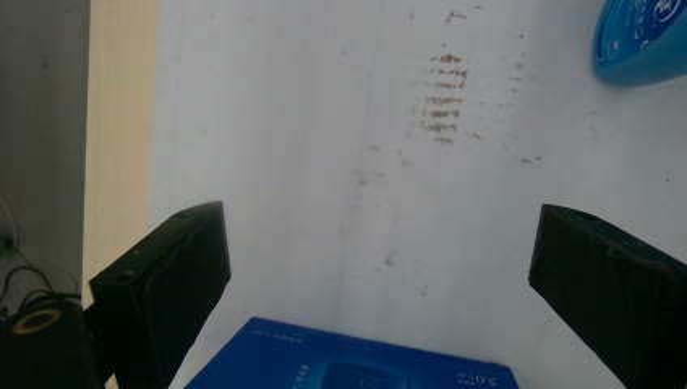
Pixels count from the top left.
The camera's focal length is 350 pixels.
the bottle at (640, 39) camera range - 8.6 in.
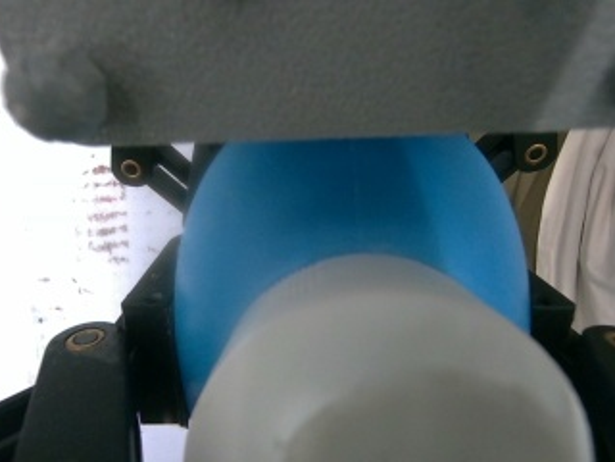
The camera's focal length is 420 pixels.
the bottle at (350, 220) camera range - 3.0 in.
